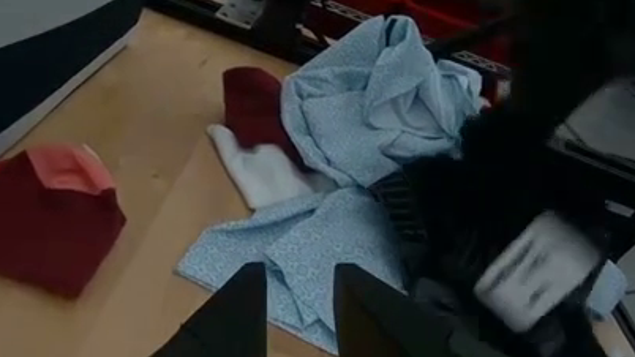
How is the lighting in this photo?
Rather dim
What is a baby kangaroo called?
A joey
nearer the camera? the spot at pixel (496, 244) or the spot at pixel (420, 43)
the spot at pixel (496, 244)
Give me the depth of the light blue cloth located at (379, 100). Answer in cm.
roughly 45.7 cm
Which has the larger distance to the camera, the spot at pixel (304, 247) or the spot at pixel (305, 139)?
the spot at pixel (305, 139)
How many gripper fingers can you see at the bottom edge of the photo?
Two
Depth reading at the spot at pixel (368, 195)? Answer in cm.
roughly 39.3 cm
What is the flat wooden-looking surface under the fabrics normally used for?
It is normally used as a work surface for putting things on.
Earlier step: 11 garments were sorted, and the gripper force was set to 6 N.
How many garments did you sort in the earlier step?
I sorted 11 garments.
